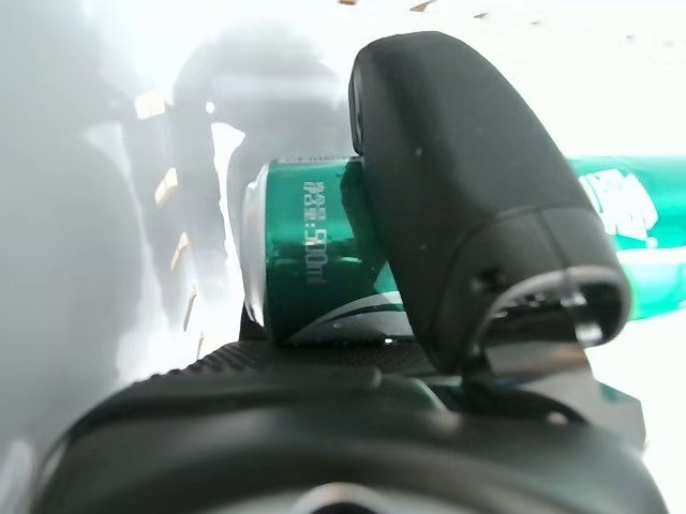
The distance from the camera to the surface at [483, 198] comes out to 5.0 centimetres.
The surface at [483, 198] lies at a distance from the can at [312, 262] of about 4.0 centimetres.
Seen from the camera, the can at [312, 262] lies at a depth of 7.6 centimetres.
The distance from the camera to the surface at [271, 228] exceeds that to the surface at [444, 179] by 2.3 centimetres.
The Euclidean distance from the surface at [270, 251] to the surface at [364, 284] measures 2.3 centimetres.
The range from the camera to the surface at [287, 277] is 7.7 centimetres.
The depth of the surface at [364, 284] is 7.7 centimetres.
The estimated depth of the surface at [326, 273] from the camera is 7.7 centimetres.
